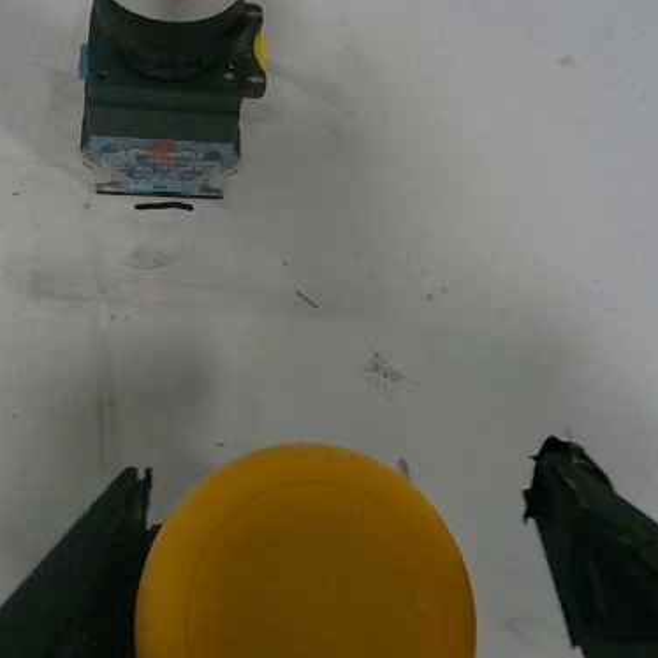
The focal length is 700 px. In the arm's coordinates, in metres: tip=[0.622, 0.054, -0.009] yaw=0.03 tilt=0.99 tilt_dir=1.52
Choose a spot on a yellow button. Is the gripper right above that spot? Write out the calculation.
Yellow button: pixel (308, 606)
Going straight down, the gripper lands at: (308, 473)
Error right in the picture: about -0.005 m
Error up in the picture: about -0.019 m
Picture right, in the arm's axes = (cos(yaw), sin(yaw)) = (cos(0.03), sin(0.03)) = (1.000, 0.030)
Picture up, in the arm's axes = (-sin(yaw), cos(yaw)) = (-0.030, 1.000)
Move = error right * picture right + error up * picture up = -0.005 * (1.000, 0.030) + (-0.019) * (-0.030, 1.000) = (-0.004, -0.019) m
New position = tip + move = (0.622, 0.054) + (-0.004, -0.019) = (0.618, 0.035) m
Distance to move = sqrt((-0.004)^2 + (-0.019)^2) = 0.019 m
Lined up (within 0.02 m)? 0.019 < 0.02, so yes
